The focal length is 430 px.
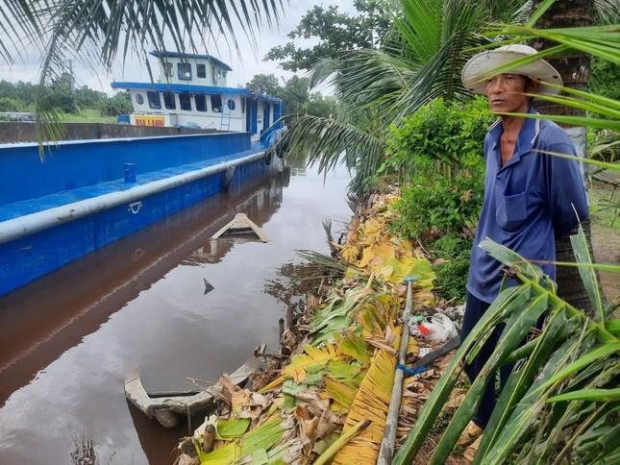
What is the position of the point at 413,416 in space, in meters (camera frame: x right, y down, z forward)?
(0.54, 0.96, 2.22)

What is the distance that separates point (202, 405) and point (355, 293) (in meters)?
1.51

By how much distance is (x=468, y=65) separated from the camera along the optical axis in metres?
2.04

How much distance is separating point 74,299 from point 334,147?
402cm

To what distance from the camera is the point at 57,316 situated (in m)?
5.31

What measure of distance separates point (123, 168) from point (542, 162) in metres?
8.55

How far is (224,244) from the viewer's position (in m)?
8.54

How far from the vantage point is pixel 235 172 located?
14.2 m

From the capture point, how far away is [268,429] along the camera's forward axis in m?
2.30

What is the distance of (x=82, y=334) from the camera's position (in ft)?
16.4

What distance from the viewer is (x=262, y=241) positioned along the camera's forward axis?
8.64 m

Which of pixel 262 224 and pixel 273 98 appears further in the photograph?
pixel 273 98

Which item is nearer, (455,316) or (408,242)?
(455,316)

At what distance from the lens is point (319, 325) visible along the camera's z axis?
11.7ft

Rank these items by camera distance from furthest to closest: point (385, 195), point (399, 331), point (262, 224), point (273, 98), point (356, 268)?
point (273, 98) > point (262, 224) > point (385, 195) > point (356, 268) > point (399, 331)

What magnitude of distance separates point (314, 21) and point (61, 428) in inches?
470

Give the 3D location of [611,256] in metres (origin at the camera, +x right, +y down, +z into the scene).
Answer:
(3.63, 0.28, 5.13)

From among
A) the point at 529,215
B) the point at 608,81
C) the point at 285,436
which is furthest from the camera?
the point at 608,81

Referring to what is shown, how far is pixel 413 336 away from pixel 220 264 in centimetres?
505

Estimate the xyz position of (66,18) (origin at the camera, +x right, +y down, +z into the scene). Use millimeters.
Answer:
(-902, -793, 1582)

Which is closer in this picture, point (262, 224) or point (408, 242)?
point (408, 242)

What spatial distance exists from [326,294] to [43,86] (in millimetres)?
3212

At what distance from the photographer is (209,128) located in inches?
655
